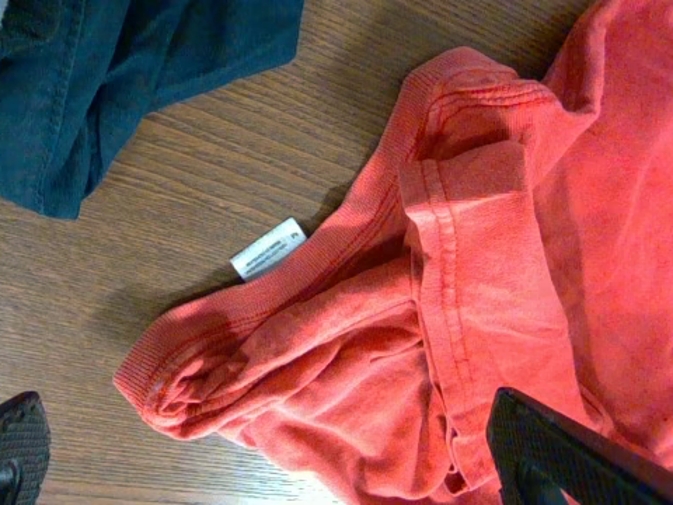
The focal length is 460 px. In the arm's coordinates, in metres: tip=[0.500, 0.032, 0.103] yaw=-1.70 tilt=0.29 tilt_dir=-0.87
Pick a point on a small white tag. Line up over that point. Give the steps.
Small white tag: pixel (272, 247)
Where the gripper would land: (222, 271)
Error right in the image ≈ 0.022 m
Error up in the image ≈ 0.010 m
Image right, in the arm's axes = (cos(yaw), sin(yaw)) = (cos(-1.70), sin(-1.70)) = (-0.129, -0.992)
Image up, in the arm's axes = (-sin(yaw), cos(yaw)) = (0.992, -0.129)
Move = error right × image right + error up × image up = 0.022 × (-0.129, -0.992) + 0.010 × (0.992, -0.129) = (0.007, -0.023) m
Goal = tip + move = (0.500, 0.032) + (0.007, -0.023) = (0.507, 0.009) m
Length of the move = √(0.007² + (-0.023)²) = 0.024 m
Lined up already (within 0.02 m)? 0.024 ≥ 0.02, so no
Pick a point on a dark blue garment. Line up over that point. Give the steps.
Dark blue garment: pixel (97, 61)
Where the gripper would land: (222, 271)
Error right in the image ≈ -0.039 m
Error up in the image ≈ 0.079 m
Image right, in the arm's axes = (cos(yaw), sin(yaw)) = (cos(-1.70), sin(-1.70)) = (-0.129, -0.992)
Image up, in the arm's axes = (-sin(yaw), cos(yaw)) = (0.992, -0.129)
Move = error right × image right + error up × image up = -0.039 × (-0.129, -0.992) + 0.079 × (0.992, -0.129) = (0.083, 0.028) m
Goal = tip + move = (0.500, 0.032) + (0.083, 0.028) = (0.583, 0.060) m
Length of the move = √(0.083² + 0.028²) = 0.088 m
Lined up already (within 0.02 m)? 0.088 ≥ 0.02, so no
